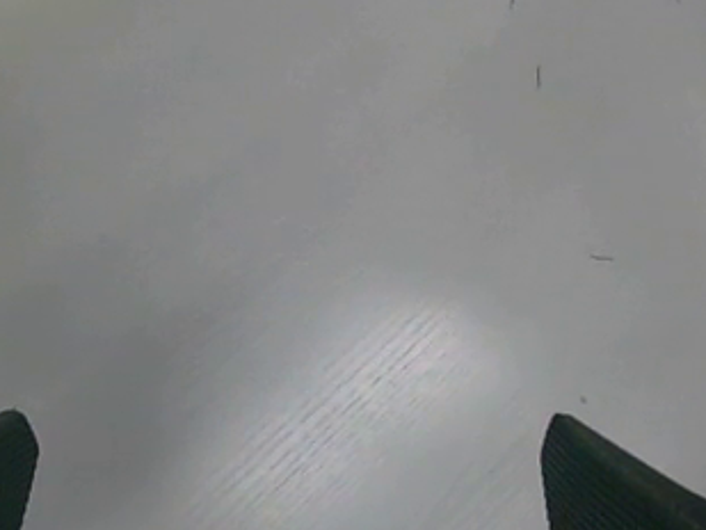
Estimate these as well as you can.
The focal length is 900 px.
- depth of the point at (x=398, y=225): 386 mm
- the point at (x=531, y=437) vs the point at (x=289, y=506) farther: The point at (x=531, y=437)
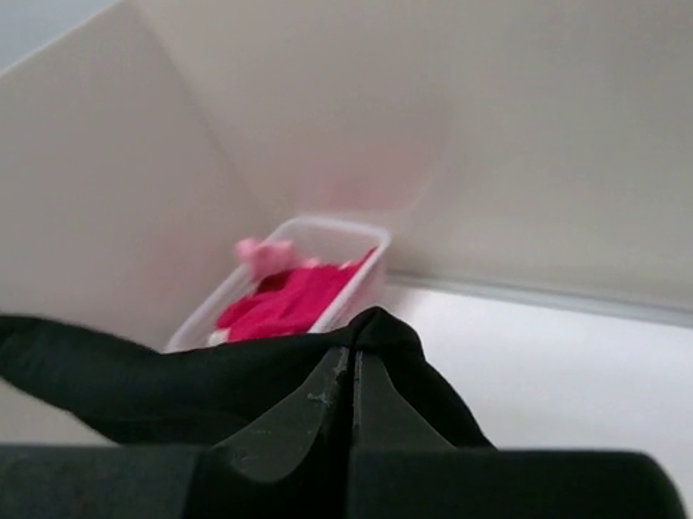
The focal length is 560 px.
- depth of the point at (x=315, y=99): 811 mm
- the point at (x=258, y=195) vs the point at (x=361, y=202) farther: The point at (x=258, y=195)
